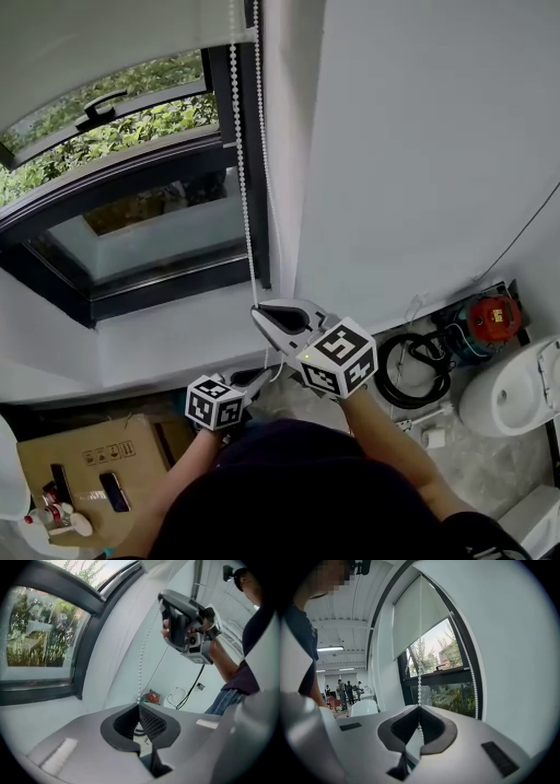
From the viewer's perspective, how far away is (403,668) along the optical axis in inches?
32.12

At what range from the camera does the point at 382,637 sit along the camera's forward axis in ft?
2.326

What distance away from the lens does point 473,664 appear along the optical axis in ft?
0.857

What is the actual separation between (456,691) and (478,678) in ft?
1.126

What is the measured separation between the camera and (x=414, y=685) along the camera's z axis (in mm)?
673

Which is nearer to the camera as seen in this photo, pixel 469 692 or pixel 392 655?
pixel 469 692

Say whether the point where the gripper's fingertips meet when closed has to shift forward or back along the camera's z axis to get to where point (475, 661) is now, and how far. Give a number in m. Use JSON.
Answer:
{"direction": "forward", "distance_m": 0.149}

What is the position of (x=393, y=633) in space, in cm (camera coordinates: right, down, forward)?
(-37.5, -54.0, 79.3)

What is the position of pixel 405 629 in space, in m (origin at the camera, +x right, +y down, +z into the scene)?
(-0.158, -0.453, 0.612)

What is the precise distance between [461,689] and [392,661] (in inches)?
31.17

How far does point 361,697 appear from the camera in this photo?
165.2 centimetres

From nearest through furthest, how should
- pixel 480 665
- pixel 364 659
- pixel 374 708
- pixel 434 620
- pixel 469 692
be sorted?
pixel 480 665, pixel 434 620, pixel 469 692, pixel 374 708, pixel 364 659

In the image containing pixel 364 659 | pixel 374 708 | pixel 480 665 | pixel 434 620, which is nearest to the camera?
pixel 480 665

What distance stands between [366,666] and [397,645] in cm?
459.6

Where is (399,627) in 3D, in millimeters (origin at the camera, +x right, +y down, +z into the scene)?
(-265, -557, 696)

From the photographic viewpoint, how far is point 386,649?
728 millimetres

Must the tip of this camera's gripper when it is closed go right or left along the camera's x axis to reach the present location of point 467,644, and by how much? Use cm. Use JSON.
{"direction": "right", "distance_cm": 24.2}

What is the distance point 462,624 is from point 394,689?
0.835 m

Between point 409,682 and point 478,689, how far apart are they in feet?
2.026

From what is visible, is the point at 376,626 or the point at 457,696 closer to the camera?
the point at 457,696

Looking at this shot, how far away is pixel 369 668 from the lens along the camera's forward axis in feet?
9.026

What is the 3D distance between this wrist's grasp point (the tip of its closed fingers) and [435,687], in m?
0.637

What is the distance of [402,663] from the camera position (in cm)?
80.4

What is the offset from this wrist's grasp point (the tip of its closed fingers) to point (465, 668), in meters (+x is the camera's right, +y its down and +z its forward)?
(0.252, -0.073, 0.217)

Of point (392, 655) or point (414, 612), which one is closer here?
point (414, 612)

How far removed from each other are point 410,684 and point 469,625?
69.4 centimetres

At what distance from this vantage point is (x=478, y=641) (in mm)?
234
